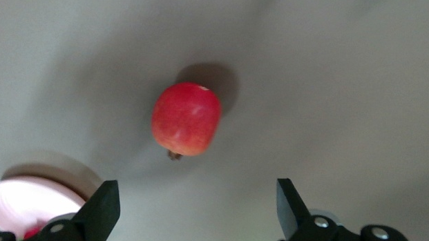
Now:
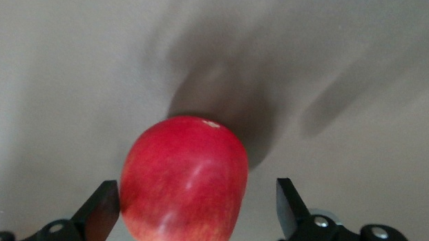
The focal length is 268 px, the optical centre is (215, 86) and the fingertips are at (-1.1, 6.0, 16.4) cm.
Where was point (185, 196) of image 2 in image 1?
[189, 121]
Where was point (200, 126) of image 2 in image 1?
[197, 89]
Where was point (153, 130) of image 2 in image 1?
[172, 88]
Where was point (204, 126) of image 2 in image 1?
[200, 89]
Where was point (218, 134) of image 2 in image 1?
[207, 94]
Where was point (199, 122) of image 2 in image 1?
[197, 87]
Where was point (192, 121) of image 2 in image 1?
[193, 86]
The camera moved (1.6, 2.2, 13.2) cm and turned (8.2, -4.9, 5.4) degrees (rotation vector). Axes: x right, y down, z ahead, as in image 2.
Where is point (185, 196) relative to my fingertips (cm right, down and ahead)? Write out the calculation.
In image 1: (189, 121)
Lens distortion: small
Corrected for the turn = (189, 121) rotated by (-8.2, 4.9, -5.4) degrees = (217, 162)
Disparity in y = 162 - 196 = -34 px
Pixels from centre = 162 - 86 = 76 px
Depth = (focal length · move down - pixels from centre · move ahead) / disparity = (268 · 2.2 - 76 · 13.2) / (-34) = (589.6 - 1003.2) / (-34) = -413.6 / (-34) = 12.2 cm
Right of the camera = (x - centre x) · depth / focal length = (185 - 215) · 12.2 / 268 = -1.4 cm
Down from the camera = (y - centre y) · depth / focal length = (196 - 86) · 12.2 / 268 = 5.0 cm
From the fingertips = (right, down, depth) - fingertips = (-1.4, 5.0, 12.2) - (-1.1, 6.0, 16.4) = (-0.3, -1.0, -4.2) cm
Between the fingers? maybe
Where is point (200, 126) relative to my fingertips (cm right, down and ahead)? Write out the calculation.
In image 1: (197, 89)
Lens distortion: small
Corrected for the turn = (197, 89) rotated by (-8.2, 4.9, -5.4) degrees = (222, 128)
Disparity in x = 222 - 200 = 22 px
Pixels from centre = 222 - 215 = 7 px
Depth = (focal length · move right - pixels from centre · move ahead) / disparity = (268 · 1.6 - 7 · 13.2) / 22 = (428.8 - 92.4) / 22 = 336.4 / 22 = 15.3 cm
Right of the camera = (x - centre x) · depth / focal length = (200 - 215) · 15.3 / 268 = -0.9 cm
Down from the camera = (y - centre y) · depth / focal length = (126 - 86) · 15.3 / 268 = 2.3 cm
From the fingertips = (right, down, depth) - fingertips = (-0.9, 2.3, 15.3) - (-1.1, 6.0, 16.4) = (0.2, -3.7, -1.1) cm
Between the fingers? no
